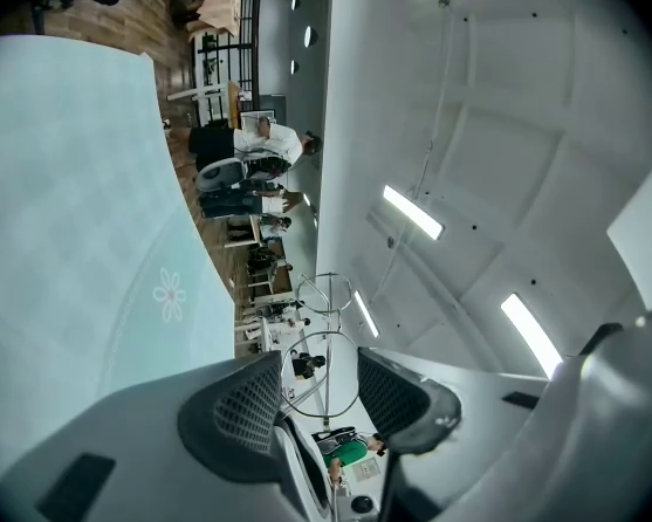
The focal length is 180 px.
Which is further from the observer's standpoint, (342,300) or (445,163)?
(342,300)

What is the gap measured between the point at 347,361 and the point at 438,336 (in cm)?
244.7

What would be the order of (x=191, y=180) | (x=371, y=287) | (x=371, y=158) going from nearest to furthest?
(x=191, y=180) < (x=371, y=158) < (x=371, y=287)

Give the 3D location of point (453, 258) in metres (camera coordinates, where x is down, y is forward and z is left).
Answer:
(-0.056, 2.448, -1.988)

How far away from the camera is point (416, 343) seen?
3.338 m

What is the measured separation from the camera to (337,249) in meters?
4.695

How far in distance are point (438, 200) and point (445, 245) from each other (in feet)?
2.413

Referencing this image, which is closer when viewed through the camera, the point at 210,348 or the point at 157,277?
the point at 157,277

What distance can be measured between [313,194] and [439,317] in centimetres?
510.2

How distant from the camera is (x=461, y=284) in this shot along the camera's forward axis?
2.346 meters

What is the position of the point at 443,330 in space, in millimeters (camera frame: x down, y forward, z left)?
(1219, 2714, -2088)

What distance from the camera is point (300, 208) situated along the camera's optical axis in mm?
5739

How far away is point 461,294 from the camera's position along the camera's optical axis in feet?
7.712

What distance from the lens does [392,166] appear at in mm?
3305

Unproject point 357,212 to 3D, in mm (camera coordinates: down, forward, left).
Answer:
(-1138, 4047, -742)

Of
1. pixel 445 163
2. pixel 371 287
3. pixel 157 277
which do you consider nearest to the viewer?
pixel 157 277

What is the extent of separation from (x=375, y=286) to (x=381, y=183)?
2.459m

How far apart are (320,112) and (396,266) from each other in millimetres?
4719

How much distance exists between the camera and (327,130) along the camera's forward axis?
8.814ft

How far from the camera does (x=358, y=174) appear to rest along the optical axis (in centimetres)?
342.5

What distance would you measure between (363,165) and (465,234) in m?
2.269

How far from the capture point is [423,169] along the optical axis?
195.8cm

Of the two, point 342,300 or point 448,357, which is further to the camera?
point 342,300
